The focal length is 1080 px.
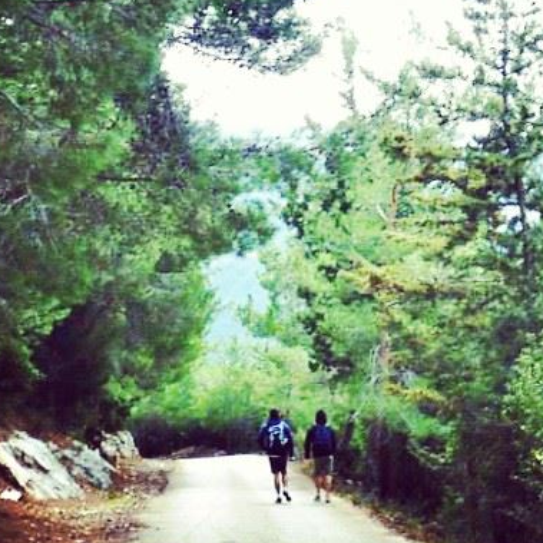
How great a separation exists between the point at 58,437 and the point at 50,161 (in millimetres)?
18007

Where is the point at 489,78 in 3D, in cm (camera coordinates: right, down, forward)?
(346, -307, 1684)

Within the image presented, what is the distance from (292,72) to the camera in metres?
13.9

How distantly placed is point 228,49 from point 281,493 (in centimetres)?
1281

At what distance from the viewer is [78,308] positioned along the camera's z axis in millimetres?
24274

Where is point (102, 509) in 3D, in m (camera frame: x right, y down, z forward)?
(-3.17, 4.47, 20.59)

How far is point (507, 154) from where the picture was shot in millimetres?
16897

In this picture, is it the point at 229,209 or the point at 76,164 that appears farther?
the point at 229,209

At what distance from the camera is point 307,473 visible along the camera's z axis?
35.9m

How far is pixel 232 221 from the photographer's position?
1429 centimetres

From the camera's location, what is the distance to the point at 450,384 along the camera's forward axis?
1681cm

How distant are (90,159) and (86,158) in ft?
0.16

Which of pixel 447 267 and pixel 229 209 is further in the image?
pixel 447 267

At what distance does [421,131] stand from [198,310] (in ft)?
49.2

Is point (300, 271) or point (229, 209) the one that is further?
point (300, 271)

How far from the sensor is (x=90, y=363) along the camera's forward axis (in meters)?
24.7

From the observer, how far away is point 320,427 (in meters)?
22.2

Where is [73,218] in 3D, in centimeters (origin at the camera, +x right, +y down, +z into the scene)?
(-231, -62, 1273)

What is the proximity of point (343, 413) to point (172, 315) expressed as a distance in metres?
6.82

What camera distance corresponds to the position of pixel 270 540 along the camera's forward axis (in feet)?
49.9

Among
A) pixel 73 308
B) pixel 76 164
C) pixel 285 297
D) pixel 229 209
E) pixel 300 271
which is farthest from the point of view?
pixel 285 297

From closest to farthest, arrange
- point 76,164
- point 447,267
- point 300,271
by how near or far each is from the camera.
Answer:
point 76,164 → point 447,267 → point 300,271

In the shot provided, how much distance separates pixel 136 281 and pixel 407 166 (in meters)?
6.13
